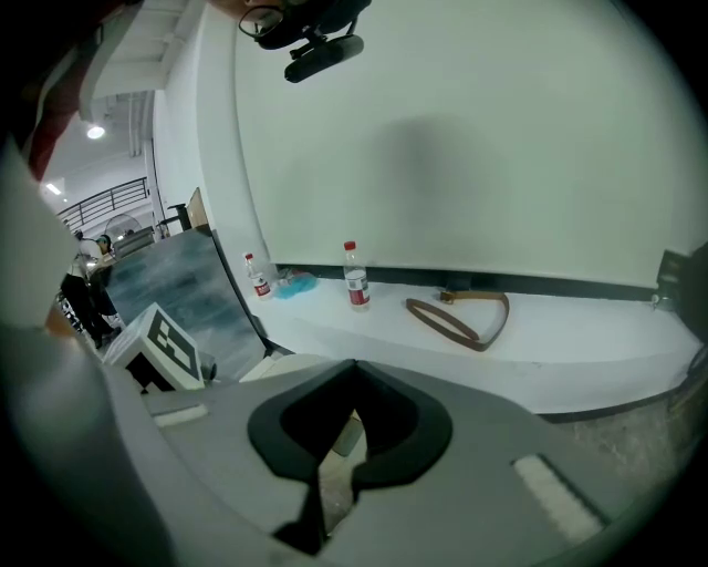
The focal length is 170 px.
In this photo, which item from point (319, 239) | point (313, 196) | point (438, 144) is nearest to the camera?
point (438, 144)

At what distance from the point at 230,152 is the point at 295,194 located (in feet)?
1.599

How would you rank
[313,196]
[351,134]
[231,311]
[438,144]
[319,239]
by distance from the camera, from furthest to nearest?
[231,311] > [319,239] > [313,196] > [351,134] > [438,144]

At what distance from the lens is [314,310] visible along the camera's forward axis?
1.963 feet

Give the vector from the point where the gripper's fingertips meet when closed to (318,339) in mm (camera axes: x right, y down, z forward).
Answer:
(-128, 157, 463)

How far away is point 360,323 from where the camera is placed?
0.491 metres

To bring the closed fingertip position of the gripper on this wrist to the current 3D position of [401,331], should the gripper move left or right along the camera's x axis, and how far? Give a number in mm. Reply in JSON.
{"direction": "right", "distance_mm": 129}

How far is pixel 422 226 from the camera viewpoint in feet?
1.431

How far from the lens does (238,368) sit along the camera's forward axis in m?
0.728

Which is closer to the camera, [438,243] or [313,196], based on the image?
[438,243]

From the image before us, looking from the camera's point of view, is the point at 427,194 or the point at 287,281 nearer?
the point at 427,194

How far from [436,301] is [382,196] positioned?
0.366 metres

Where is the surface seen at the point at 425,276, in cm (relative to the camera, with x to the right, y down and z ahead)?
(25.9, -1.7, 59.6)

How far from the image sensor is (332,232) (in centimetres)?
58.9

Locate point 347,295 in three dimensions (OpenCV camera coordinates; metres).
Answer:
(-0.032, 0.057, 0.654)

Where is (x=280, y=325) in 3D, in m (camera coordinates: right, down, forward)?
(-0.331, 0.194, 0.682)

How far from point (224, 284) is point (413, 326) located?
828 millimetres

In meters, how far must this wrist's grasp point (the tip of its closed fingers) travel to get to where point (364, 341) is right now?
0.368

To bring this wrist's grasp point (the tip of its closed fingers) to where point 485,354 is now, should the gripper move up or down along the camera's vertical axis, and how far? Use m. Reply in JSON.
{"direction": "down", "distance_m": 0.115}

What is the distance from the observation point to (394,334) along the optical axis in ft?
1.401

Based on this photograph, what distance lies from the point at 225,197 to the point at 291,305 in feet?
1.996

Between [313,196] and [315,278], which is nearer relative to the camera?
[313,196]

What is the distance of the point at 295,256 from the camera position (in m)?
0.747

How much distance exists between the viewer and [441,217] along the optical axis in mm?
399

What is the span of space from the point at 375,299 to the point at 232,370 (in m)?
0.835

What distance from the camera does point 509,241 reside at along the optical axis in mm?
335

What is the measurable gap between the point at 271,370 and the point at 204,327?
575mm
